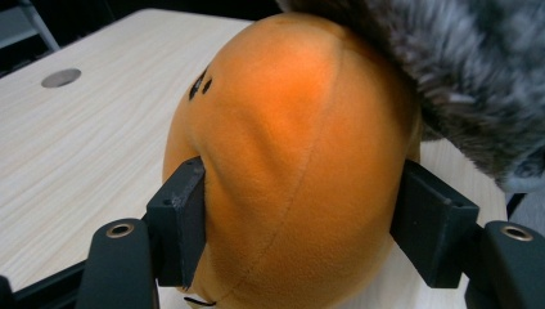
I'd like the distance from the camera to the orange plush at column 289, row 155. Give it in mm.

71 mm

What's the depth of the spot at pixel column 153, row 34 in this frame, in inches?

18 in

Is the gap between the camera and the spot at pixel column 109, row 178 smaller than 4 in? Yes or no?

no

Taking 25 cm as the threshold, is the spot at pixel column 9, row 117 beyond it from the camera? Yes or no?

yes

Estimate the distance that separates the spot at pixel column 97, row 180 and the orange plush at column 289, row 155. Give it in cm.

24 cm

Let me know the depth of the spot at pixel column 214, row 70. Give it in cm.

9 cm

